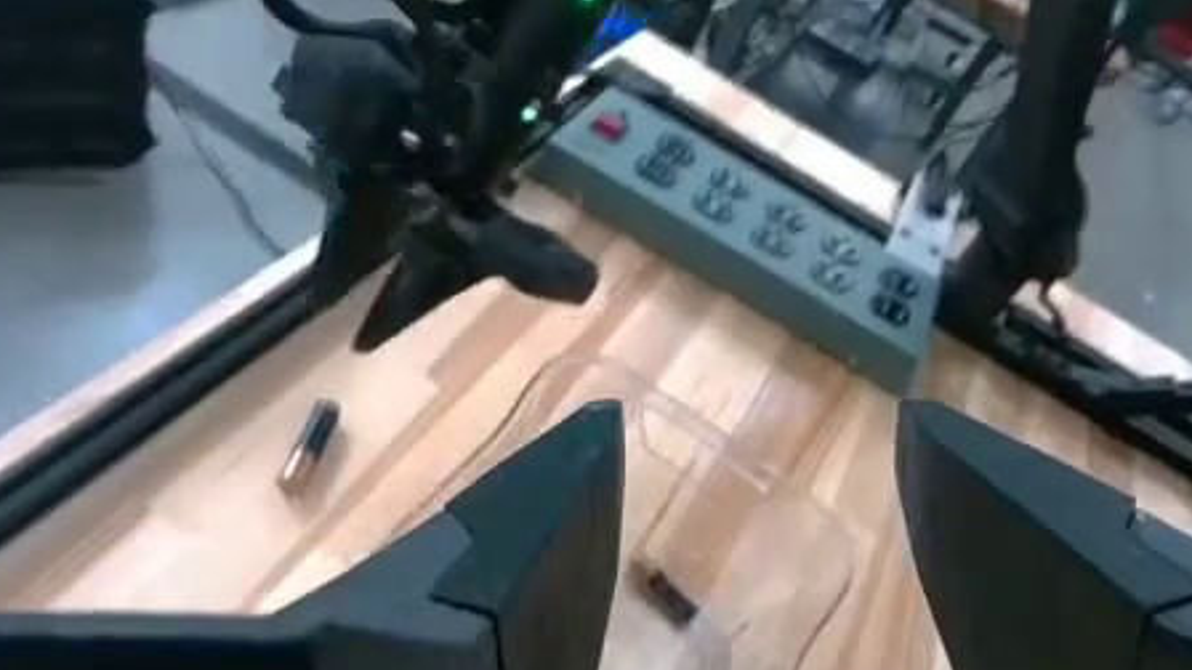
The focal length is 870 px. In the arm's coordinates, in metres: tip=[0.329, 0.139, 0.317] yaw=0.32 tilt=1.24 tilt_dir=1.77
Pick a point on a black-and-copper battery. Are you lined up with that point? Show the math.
Black-and-copper battery: at (312, 442)
Where the gripper would land if it went straight down: below the image
Offset right in the image ≈ -0.106 m
Offset up in the image ≈ 0.207 m
Image right, in the arm's axes = (cos(yaw), sin(yaw)) = (cos(0.32), sin(0.32)) = (0.949, 0.315)
Image up, in the arm's axes = (-sin(yaw), cos(yaw)) = (-0.315, 0.949)
Move = offset right · image right + offset up · image up = -0.106 · (0.949, 0.315) + 0.207 · (-0.315, 0.949) = (-0.166, 0.163) m
New position = tip + move = (0.329, 0.139) + (-0.166, 0.163) = (0.163, 0.302) m
Distance to move = √((-0.166)² + 0.163²) = 0.233 m
Lined up (within 0.02 m)? 0.233 ≥ 0.02, so no
